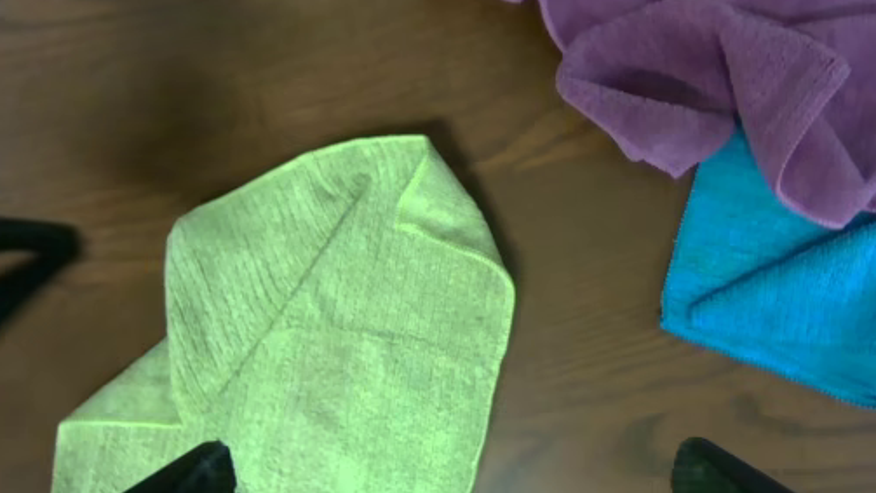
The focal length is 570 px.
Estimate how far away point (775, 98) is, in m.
0.31
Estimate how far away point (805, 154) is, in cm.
32.1
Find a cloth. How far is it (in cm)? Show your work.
Position in the image: (324, 361)
Edges: (167, 306), (494, 384)
Size in pixels = √((494 - 167)² + (384 - 306)²) = 336 px
Physical size ≈ 23.1 cm
Distance from the camera = focal length × physical size / size in pixels = 570 × 23.1 / 336 = 39.2 cm
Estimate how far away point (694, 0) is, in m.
0.34
